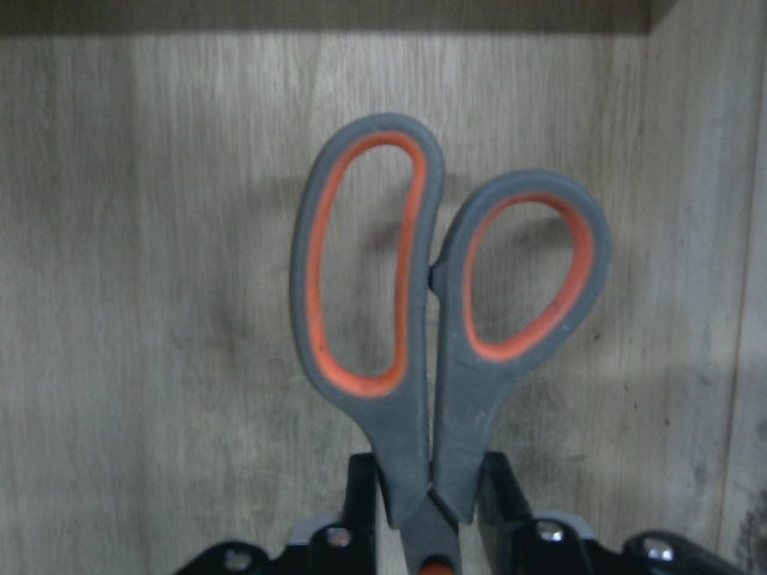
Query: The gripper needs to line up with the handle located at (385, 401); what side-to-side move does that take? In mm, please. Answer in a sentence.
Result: To line the gripper up with the handle located at (385, 401), it needs to move 12 mm to the left.
